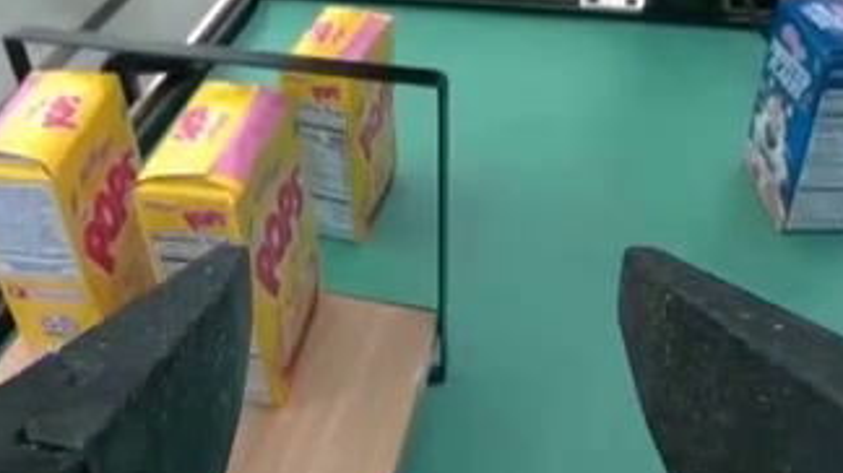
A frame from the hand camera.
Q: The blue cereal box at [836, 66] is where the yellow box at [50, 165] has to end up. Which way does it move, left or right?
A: right
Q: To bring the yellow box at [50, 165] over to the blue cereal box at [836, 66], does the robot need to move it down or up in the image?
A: up
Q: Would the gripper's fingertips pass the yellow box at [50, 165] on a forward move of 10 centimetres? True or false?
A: false
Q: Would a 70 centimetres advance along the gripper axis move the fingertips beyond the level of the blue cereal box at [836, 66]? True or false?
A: true
